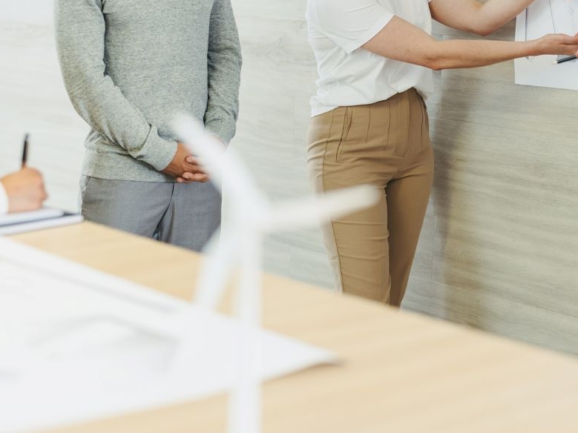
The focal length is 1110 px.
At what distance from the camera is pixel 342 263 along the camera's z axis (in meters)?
3.30

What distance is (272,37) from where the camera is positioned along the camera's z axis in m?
3.97

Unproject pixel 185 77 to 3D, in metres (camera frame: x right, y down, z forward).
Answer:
(-0.28, -0.38, 3.08)

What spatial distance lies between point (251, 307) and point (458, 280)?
2674 mm

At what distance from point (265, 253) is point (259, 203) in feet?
10.7

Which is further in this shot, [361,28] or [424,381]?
[361,28]

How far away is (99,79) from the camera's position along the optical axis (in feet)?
9.67

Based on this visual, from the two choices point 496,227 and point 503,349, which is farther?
point 496,227

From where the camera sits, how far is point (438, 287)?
12.0 feet

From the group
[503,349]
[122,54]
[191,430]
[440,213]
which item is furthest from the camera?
[440,213]

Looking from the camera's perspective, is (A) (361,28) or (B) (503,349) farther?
(A) (361,28)

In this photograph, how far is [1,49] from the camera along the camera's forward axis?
17.6 ft

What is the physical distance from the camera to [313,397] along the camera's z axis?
1.21 metres

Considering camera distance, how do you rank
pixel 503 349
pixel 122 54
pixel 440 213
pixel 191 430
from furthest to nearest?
pixel 440 213 > pixel 122 54 > pixel 503 349 > pixel 191 430

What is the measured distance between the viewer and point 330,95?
327 cm

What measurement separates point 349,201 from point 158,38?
2.16 metres

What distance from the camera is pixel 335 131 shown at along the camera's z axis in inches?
128

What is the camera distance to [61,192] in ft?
16.9

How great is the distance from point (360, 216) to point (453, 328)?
1826 millimetres

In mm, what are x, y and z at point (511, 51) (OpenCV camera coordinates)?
(599, -445, 2957)

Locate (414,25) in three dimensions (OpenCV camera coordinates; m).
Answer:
(0.36, -0.54, 3.15)

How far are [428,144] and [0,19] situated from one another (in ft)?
9.03

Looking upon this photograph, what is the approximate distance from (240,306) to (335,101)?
7.61 feet
